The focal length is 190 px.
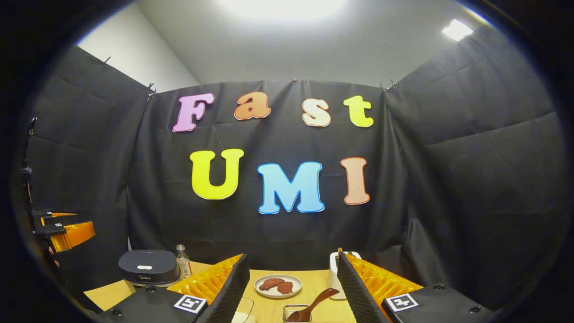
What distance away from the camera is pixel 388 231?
906 millimetres

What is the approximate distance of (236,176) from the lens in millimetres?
1011

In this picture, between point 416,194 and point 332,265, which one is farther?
point 416,194

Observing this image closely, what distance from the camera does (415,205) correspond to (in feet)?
2.897

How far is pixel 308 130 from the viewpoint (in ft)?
3.691

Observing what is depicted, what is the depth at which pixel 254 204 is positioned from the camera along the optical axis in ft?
3.208

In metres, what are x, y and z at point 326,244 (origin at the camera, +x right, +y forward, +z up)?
(0.220, 0.918, -0.523)

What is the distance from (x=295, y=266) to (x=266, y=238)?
0.844 feet

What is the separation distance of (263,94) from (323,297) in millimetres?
1299

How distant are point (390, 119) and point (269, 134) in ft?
2.908

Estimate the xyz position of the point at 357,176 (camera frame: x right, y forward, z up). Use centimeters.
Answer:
(41.7, 103.5, -9.6)

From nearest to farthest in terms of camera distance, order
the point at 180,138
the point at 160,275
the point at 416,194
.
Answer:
the point at 160,275 < the point at 416,194 < the point at 180,138

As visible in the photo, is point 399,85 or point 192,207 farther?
point 399,85

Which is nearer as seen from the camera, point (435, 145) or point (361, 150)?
point (435, 145)

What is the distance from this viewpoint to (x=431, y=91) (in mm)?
797

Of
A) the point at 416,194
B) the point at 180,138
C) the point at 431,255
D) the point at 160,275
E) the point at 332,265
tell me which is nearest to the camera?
the point at 160,275

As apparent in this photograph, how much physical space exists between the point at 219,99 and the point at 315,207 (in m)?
1.050

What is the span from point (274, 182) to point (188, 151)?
60.6cm

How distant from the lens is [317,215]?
38.12 inches

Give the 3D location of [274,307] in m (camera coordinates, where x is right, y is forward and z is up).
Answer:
(-0.050, 0.450, -0.582)

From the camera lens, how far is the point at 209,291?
71 millimetres

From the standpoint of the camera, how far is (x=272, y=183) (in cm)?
100.6

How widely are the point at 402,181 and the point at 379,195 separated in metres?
0.195
